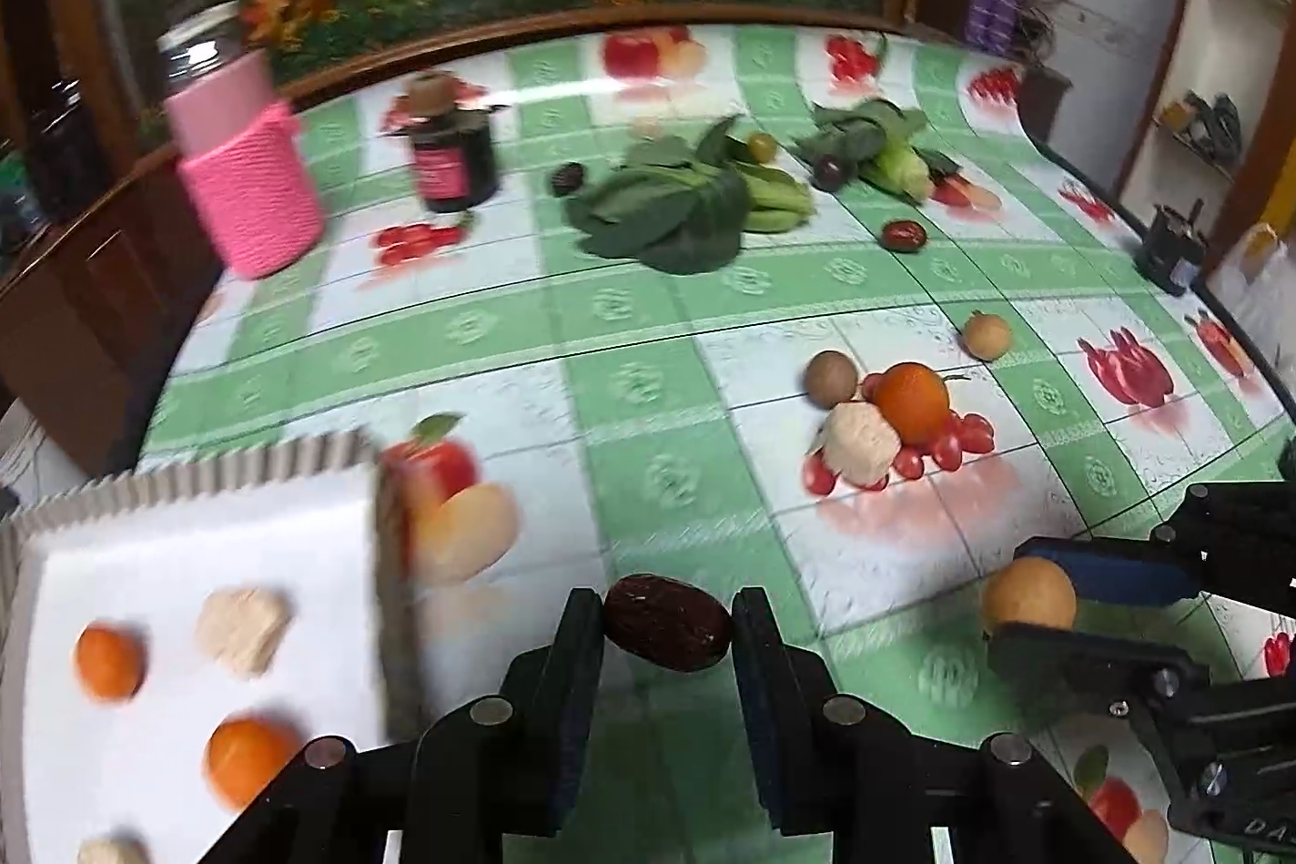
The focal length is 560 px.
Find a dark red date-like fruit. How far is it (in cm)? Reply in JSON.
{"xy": [664, 620], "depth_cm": 11.2}
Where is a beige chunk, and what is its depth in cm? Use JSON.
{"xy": [239, 625], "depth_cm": 13.7}
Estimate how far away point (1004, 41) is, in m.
0.94
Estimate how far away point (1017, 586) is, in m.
0.12
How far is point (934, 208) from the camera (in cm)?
33.6
